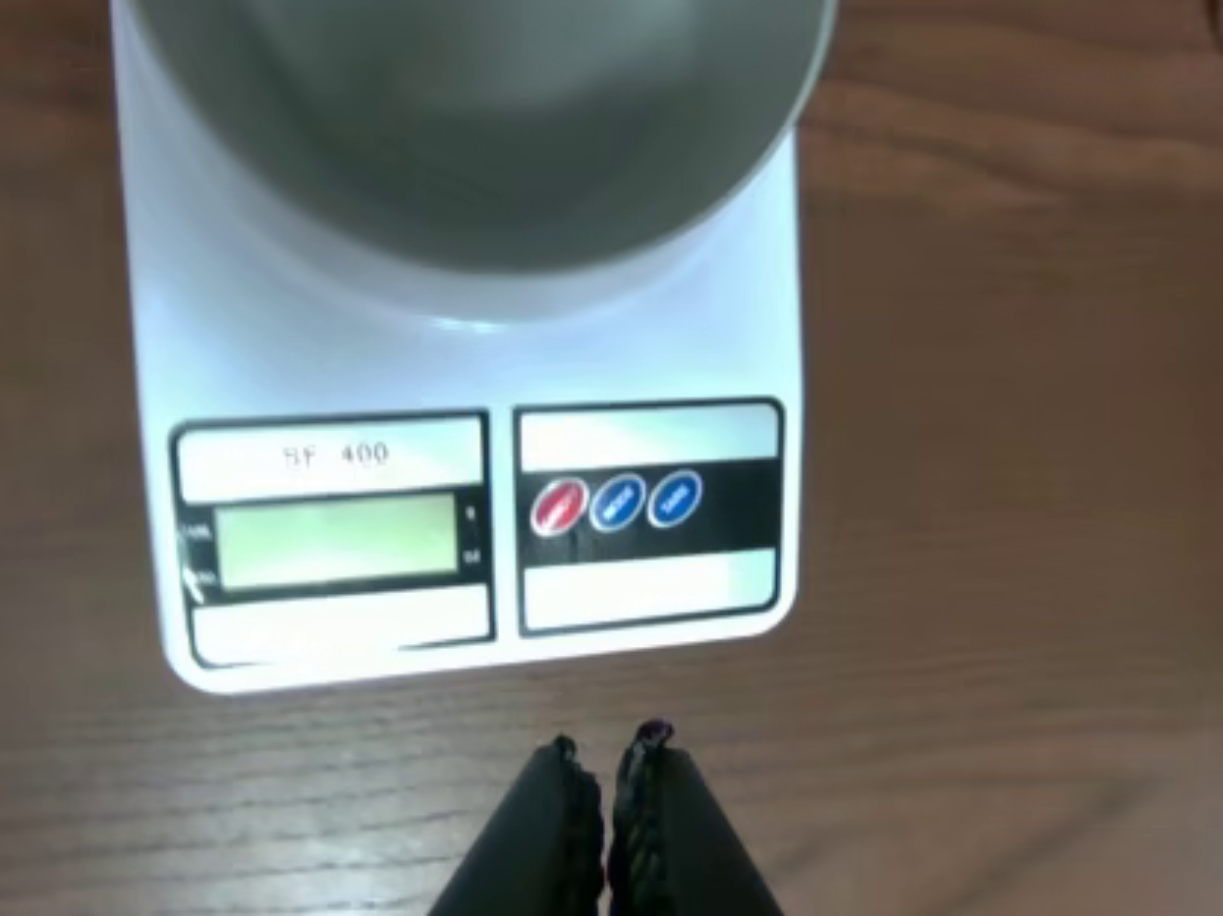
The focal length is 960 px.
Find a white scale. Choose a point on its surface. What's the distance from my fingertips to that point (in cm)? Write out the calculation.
Where the fingertips would meet: pixel (607, 809), depth ≈ 9.5 cm
White scale: pixel (481, 487), depth ≈ 22.2 cm
Ahead = object depth - fingertip depth = 22.2 - 9.5 = 12.7 cm
Right of the fingertips ≈ -3.0 cm
Down from the fingertips ≈ -3.0 cm
Total distance = √(ahead² + right² + down²) = √(12.7² + (-3.0)² + (-3.0)²) = 13.4 cm
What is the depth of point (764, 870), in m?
0.267
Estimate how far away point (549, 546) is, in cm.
22.9
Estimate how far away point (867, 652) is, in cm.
27.2
